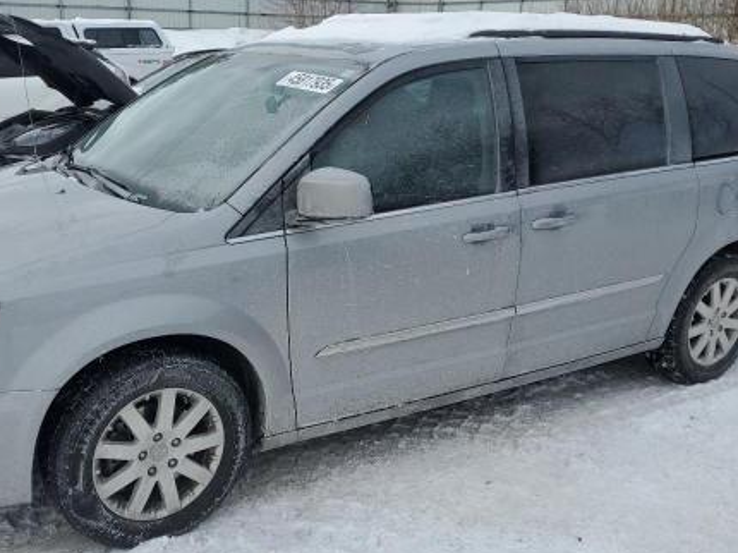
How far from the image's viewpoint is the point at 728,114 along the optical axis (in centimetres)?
442

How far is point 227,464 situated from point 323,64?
63.7 inches

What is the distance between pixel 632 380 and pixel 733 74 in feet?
5.29

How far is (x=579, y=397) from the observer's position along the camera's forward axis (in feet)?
14.3

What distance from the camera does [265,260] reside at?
297 cm

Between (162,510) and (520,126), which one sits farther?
(520,126)

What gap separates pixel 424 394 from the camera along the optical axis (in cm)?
353

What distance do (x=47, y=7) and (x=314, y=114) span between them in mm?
31496

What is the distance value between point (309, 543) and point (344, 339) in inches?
29.5

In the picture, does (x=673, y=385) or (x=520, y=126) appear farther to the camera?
(x=673, y=385)

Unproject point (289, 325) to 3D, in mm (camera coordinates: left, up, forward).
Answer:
(286, -175, 3051)

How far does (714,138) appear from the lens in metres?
4.34

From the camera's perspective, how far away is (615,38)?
4.12 m

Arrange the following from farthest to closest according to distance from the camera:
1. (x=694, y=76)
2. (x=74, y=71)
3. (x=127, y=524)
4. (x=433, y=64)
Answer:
(x=74, y=71) > (x=694, y=76) > (x=433, y=64) > (x=127, y=524)

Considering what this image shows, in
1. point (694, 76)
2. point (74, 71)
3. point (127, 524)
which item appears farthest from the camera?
point (74, 71)

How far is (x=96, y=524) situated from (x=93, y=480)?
0.54ft

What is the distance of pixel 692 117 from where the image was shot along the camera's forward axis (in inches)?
168

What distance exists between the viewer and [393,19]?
3.98 m

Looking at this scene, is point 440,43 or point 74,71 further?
point 74,71

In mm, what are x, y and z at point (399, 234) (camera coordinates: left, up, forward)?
(-110, 156, 3252)

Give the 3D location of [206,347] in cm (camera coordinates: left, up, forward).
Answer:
(57, -25, 297)

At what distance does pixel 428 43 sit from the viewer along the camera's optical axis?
3489 mm

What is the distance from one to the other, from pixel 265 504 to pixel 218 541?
0.31 m
